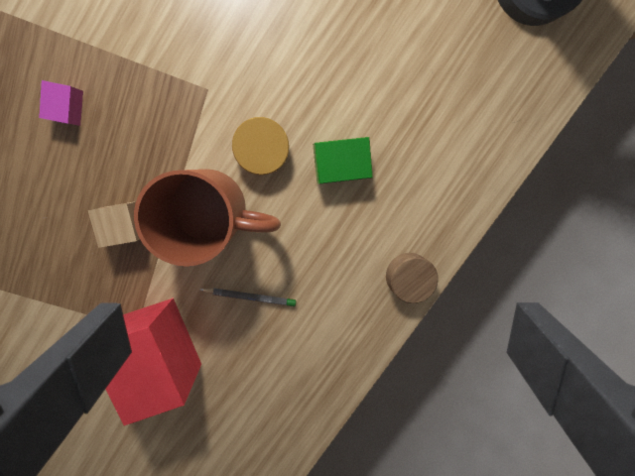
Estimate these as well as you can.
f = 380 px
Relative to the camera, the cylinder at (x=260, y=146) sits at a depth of 35.3 centimeters.
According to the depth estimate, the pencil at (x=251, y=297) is 39.7 centimeters from the camera.
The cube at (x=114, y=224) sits 34.6 centimeters from the camera.
